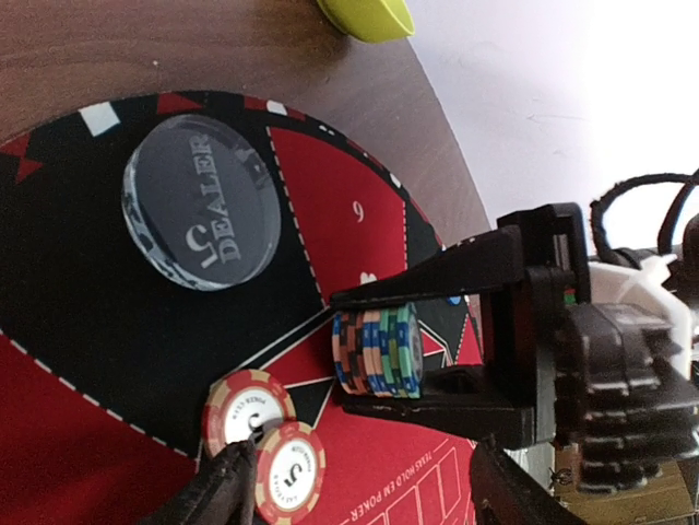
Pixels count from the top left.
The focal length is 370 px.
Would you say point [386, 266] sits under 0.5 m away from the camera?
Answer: Yes
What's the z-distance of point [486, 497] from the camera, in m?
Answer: 0.079
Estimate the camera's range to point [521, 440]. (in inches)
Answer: 4.8
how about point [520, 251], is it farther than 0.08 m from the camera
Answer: Yes
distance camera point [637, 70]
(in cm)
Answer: 42.4
